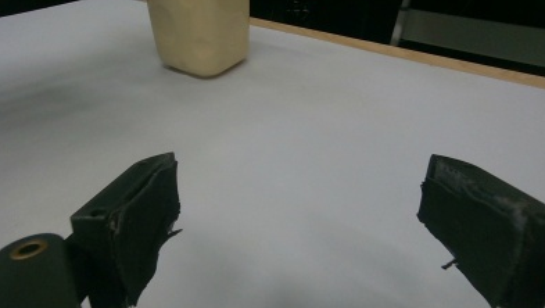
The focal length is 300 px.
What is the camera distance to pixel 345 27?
1.703 m

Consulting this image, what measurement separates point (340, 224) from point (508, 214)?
0.389ft

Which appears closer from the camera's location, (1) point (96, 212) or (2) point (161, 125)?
(1) point (96, 212)

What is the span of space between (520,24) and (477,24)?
0.171m

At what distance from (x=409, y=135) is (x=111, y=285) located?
0.242 m

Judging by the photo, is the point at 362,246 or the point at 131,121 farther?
the point at 131,121

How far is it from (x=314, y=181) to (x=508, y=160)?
0.152 meters

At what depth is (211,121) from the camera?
257 mm

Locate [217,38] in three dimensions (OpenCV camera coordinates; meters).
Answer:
(-0.054, -0.113, 0.292)

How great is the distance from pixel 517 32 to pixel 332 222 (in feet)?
5.331

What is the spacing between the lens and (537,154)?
0.772ft

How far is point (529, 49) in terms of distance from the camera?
1322 millimetres

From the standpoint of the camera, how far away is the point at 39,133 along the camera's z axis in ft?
0.775

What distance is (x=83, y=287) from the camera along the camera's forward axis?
0.062 m

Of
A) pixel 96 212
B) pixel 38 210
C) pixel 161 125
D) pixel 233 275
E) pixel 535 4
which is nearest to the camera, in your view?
pixel 96 212

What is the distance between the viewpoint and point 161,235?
0.081 m

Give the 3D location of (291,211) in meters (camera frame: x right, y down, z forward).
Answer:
(0.012, 0.035, 0.185)

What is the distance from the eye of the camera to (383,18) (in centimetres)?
153.4

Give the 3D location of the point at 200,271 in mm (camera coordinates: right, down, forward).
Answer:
(-37, 60, 153)

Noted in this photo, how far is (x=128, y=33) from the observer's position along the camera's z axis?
41.7 centimetres

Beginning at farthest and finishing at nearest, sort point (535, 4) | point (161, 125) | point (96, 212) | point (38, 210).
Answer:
point (535, 4), point (161, 125), point (38, 210), point (96, 212)

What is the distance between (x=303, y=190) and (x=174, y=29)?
20.6 cm

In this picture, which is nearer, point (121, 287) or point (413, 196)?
point (121, 287)
